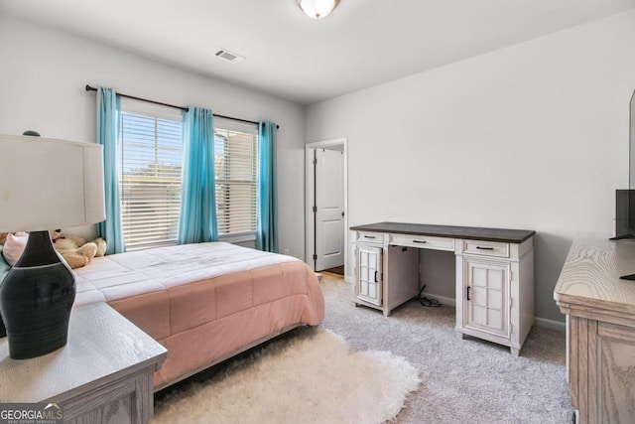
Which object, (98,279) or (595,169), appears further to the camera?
(595,169)

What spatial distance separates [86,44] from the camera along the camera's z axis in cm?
268

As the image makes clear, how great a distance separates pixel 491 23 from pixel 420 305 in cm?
269

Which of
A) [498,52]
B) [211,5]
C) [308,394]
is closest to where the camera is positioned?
[308,394]

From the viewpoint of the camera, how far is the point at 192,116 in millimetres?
3295

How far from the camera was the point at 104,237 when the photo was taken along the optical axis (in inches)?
109

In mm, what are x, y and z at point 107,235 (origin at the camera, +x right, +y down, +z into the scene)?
(-1944, 221, 2768)

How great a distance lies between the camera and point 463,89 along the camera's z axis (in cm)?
305

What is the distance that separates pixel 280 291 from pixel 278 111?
9.29 feet

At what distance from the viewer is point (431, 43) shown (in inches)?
107

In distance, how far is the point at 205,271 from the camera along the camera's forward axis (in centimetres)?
209

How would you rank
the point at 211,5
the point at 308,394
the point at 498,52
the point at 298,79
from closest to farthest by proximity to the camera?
1. the point at 308,394
2. the point at 211,5
3. the point at 498,52
4. the point at 298,79

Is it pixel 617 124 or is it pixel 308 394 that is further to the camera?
pixel 617 124

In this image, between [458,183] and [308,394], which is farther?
[458,183]

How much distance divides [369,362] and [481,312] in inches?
40.3

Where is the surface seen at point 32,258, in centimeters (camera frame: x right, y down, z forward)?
(-87, 14, 91)

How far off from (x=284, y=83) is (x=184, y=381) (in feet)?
10.7

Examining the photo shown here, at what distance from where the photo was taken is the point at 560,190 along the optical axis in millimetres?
2559

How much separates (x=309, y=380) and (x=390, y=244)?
1.48 m

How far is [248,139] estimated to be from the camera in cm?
397

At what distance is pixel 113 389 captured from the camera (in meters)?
0.80

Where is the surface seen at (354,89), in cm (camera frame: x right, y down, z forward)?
(49, -160, 391)

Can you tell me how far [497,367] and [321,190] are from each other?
3.23 meters
